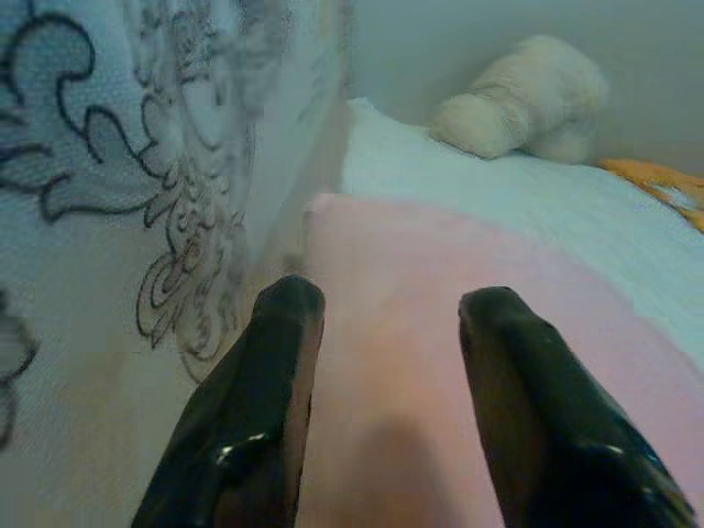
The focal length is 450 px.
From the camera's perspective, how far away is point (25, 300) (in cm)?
8.7

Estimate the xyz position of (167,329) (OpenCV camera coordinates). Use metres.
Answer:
(-0.061, 0.021, 0.146)

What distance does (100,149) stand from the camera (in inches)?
3.93

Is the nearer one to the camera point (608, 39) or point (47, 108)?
point (47, 108)

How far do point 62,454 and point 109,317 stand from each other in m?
0.032

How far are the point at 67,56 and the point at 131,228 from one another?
42 millimetres

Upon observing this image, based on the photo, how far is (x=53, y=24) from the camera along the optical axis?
8.3cm

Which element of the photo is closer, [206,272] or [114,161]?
[114,161]

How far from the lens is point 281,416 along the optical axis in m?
0.061

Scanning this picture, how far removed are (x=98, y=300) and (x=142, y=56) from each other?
0.198 feet

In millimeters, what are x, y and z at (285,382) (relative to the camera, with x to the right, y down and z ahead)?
(-10, 17, 66)

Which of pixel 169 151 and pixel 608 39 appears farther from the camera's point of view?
pixel 608 39

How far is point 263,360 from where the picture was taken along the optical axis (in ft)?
0.226

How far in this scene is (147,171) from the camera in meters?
0.119

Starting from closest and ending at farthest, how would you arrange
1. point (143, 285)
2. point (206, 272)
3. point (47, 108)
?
point (47, 108)
point (143, 285)
point (206, 272)

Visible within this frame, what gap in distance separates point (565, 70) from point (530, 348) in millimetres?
997

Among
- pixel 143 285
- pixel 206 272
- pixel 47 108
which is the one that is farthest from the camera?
pixel 206 272

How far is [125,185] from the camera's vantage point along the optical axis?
0.363 ft

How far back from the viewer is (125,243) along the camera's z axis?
11.5cm

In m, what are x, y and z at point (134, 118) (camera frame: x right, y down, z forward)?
(-0.054, -0.036, 0.109)

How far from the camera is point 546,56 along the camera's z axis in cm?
89.7

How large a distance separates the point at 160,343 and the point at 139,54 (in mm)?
83

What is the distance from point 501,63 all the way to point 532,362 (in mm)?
991
